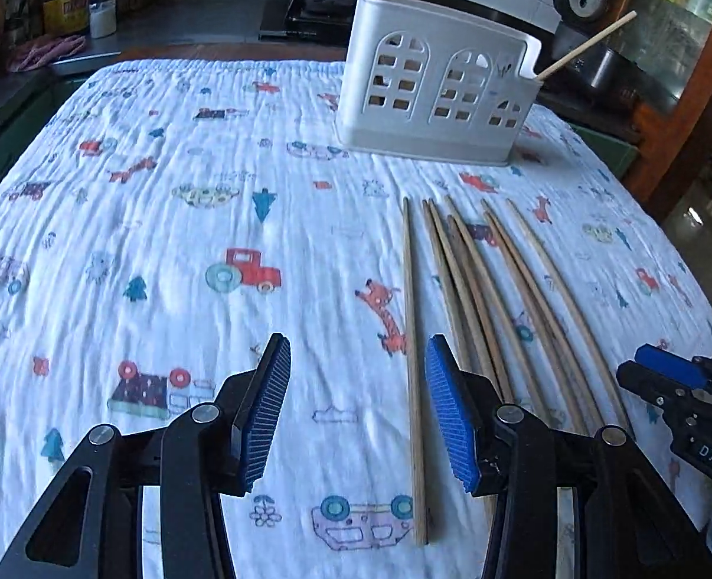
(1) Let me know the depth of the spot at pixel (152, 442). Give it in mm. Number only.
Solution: 73
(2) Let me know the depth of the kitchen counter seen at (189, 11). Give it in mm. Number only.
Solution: 643
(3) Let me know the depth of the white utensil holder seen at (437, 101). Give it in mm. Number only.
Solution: 285
